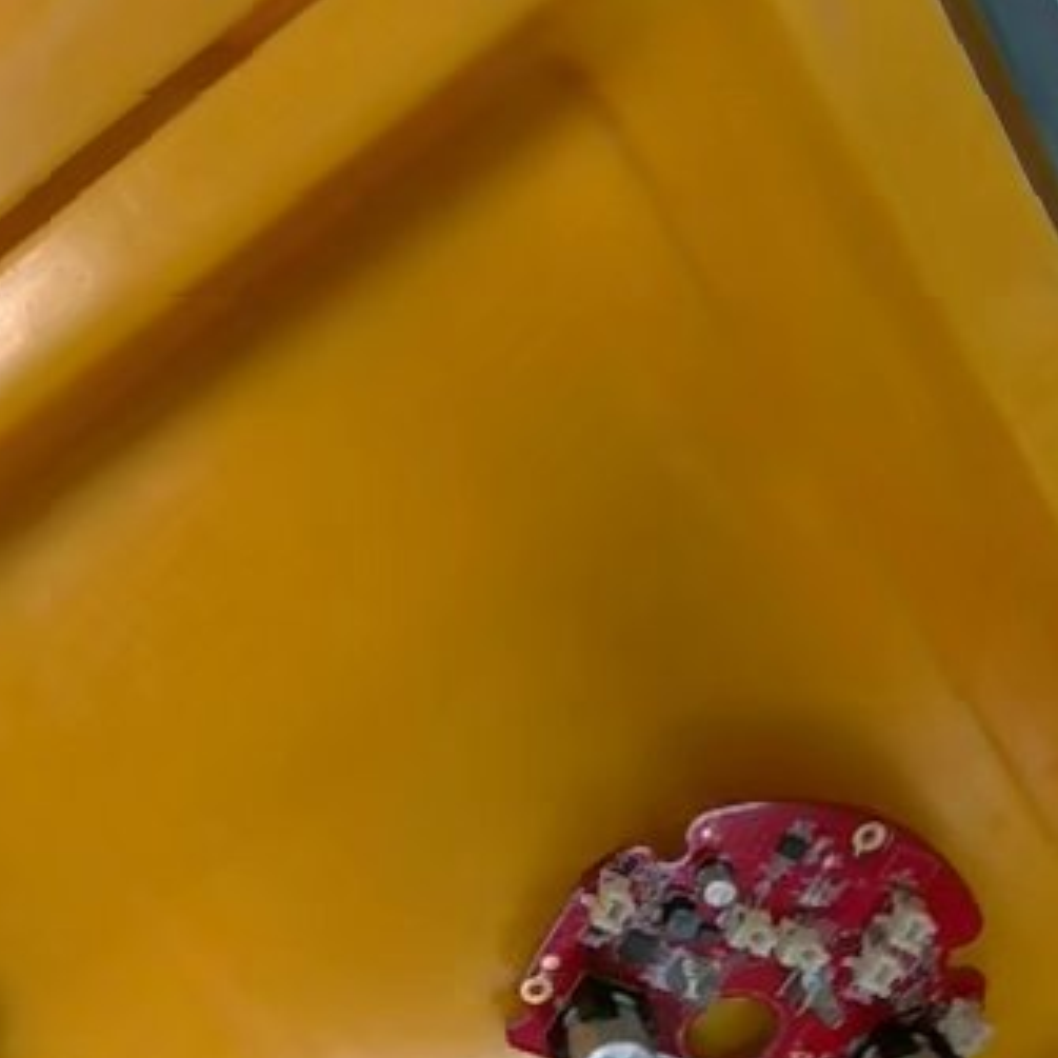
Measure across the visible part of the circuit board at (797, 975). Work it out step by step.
Real size ≈ 8.8 cm
Edge pixels: (513, 1016), (957, 953)
Size in the image = √((957 − 513)² + (1016 − 953)²) = 448 px
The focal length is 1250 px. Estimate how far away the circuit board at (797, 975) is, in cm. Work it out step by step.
Distance from the camera = focal length × real size ÷ size in the image = 1250 × 8.8 ÷ 448 = 24.6 cm
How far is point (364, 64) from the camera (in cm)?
13.9
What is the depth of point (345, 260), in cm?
20.6
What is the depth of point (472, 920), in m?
0.24
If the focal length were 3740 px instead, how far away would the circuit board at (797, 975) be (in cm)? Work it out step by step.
Distance from the camera = focal length × real size ÷ size in the image = 3740 × 8.8 ÷ 448 = 73.5 cm
